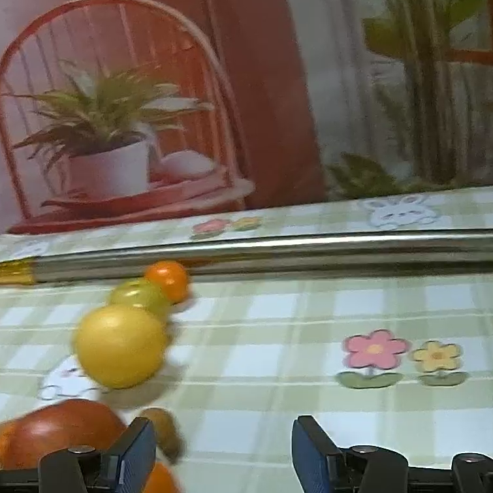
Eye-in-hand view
Input: Given a 3 centimeters finger opening, is the yellow lemon @ (120, 341) too wide? (Y/N)
Output: Y.
Input: For the yellow lemon @ (120, 341) to end up horizontally centred in the image, which way sideways does it need to move?
Output: right
